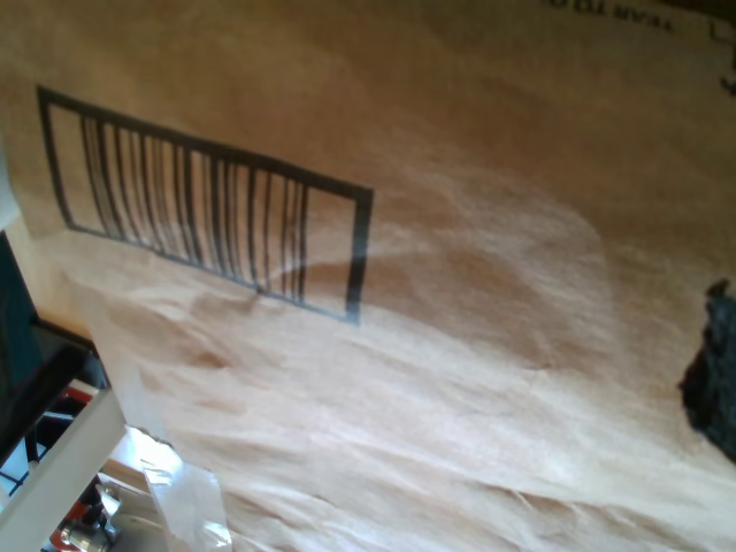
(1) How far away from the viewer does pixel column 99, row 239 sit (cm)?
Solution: 17.0 centimeters
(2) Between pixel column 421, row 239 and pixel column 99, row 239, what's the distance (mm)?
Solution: 85 millimeters
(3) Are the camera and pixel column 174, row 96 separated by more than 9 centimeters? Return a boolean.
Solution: True
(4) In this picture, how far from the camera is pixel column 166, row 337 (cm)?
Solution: 21.8 centimeters
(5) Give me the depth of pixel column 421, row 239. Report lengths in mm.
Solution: 130 millimeters
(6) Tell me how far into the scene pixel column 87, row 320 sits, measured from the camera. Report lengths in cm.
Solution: 25.3 centimeters
